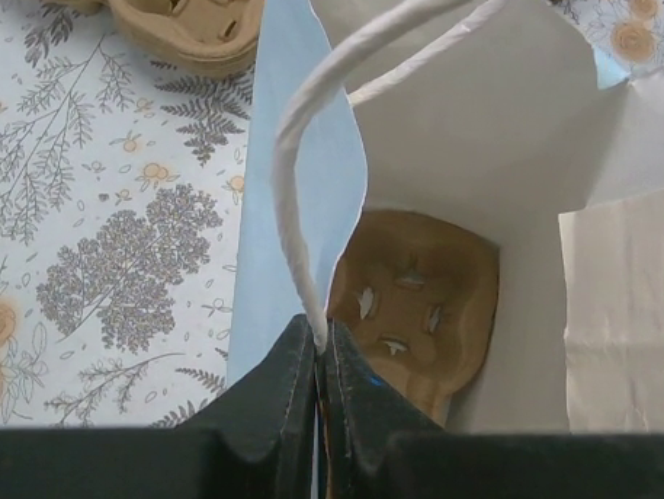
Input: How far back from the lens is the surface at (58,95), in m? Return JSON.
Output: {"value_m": 0.401}
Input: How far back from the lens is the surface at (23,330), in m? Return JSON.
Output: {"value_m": 0.357}
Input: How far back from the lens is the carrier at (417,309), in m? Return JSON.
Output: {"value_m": 0.328}
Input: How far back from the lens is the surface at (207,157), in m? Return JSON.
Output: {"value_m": 0.404}
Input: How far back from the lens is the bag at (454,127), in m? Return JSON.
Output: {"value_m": 0.259}
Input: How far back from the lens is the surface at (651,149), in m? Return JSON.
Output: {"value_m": 0.214}
